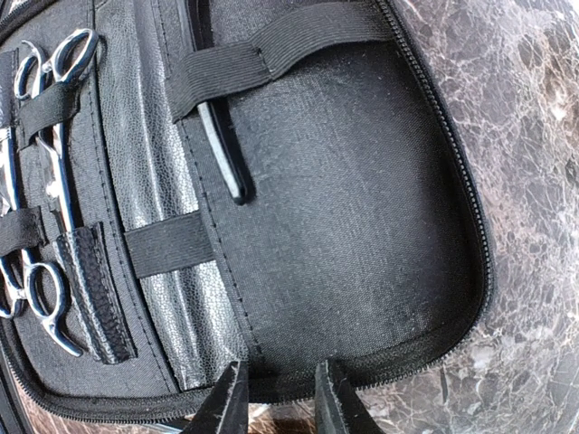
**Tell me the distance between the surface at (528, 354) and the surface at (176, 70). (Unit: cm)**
Approx. 17.7 cm.

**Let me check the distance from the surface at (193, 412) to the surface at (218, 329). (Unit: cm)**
Approx. 3.5 cm.

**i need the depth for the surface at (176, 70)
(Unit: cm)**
Approx. 9.5 cm.

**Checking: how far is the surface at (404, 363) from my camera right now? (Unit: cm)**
Approx. 9.0 cm.

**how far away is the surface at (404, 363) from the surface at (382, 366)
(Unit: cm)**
Approx. 0.8 cm.

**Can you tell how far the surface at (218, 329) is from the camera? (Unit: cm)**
Approx. 10.0 cm.

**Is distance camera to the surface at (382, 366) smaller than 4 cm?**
No.

